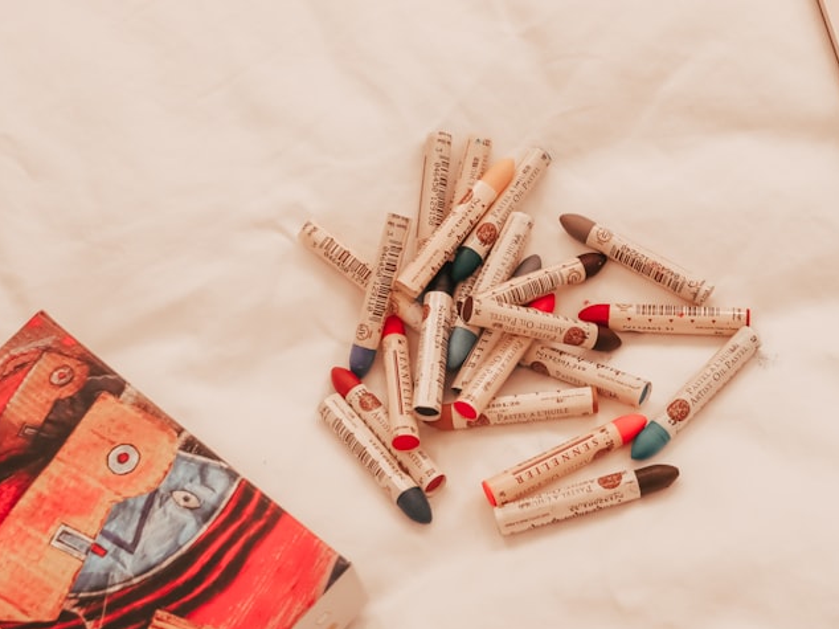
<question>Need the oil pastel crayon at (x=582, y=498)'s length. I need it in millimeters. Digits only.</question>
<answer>69</answer>
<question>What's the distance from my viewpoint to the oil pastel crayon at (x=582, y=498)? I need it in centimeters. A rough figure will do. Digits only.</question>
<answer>48</answer>
